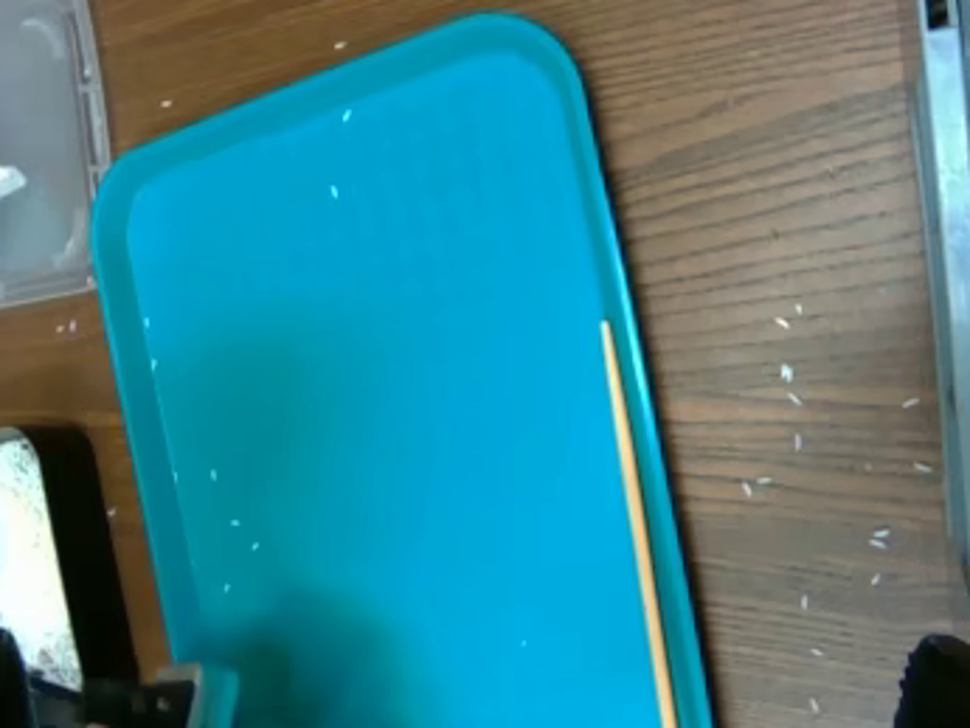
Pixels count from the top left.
| the wooden stick L/R of the fingertips | right |
| the teal tray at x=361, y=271 lateral position vs fingertips | left: 5.2 centimeters |
| end effector to the teal tray axial | 35.3 centimeters |
